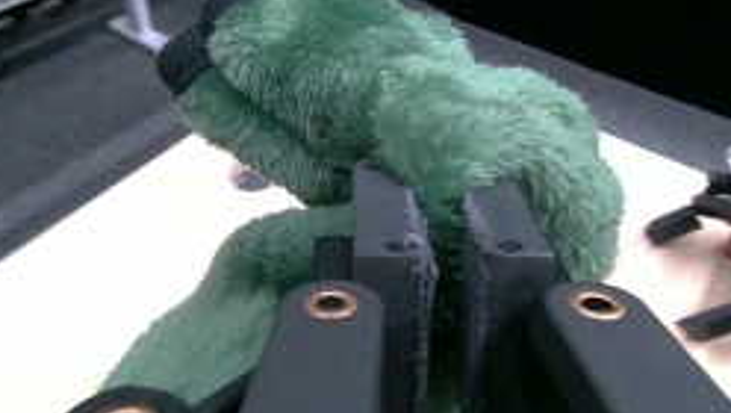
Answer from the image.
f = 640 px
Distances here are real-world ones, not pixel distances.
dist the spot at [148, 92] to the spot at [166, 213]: 51.1 inches
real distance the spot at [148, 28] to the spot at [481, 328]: 77.4 inches
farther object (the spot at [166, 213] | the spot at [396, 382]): The spot at [166, 213]
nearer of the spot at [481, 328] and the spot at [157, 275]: The spot at [481, 328]
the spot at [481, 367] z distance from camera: 3.3 inches
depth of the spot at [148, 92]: 67.8 inches
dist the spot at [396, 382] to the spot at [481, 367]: 0.4 inches
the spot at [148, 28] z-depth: 73.0 inches
